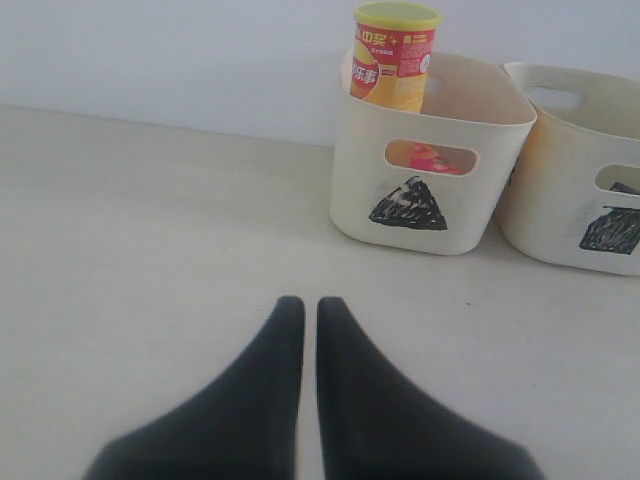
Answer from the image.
Question: From the yellow chip tube at (391, 60), how far is the triangle bin at (355, 170)?
Answer: about 10.0 centimetres

Question: Can you tell how far point (589, 390) is from the camera?
Answer: about 36.5 centimetres

Question: How far into the scene is the square bin at (549, 190), counting from the camera?
Answer: about 46.1 centimetres

Question: How far from the camera would you say the yellow chip tube at (391, 60) is?
Answer: about 39.7 centimetres

Question: Which of the two, the triangle bin at (355, 170) or point (188, 109), is further from the camera?
Answer: point (188, 109)

Question: distance point (589, 390) and the square bin at (549, 190)
Answer: about 18.1 centimetres

